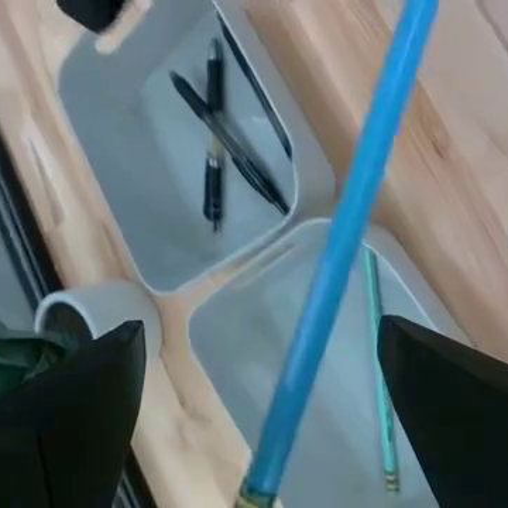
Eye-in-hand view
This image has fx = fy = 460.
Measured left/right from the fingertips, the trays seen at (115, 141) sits 9.3 cm left.
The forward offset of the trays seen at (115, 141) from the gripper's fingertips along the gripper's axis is 27.5 cm.
